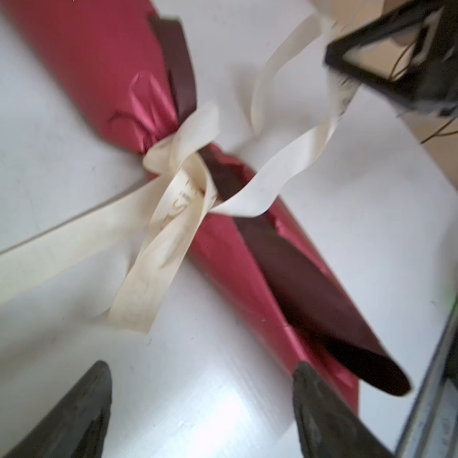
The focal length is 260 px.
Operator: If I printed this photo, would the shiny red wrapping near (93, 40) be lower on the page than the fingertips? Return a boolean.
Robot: False
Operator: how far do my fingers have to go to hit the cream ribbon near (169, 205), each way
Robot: 1.9cm left, 2.7cm up, 9.2cm forward
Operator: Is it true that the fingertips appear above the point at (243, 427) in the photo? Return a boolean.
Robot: True
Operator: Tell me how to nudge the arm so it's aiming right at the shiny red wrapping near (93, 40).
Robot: 7.3cm left, 11.7cm up
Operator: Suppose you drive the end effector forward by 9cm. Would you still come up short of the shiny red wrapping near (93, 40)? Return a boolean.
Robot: True
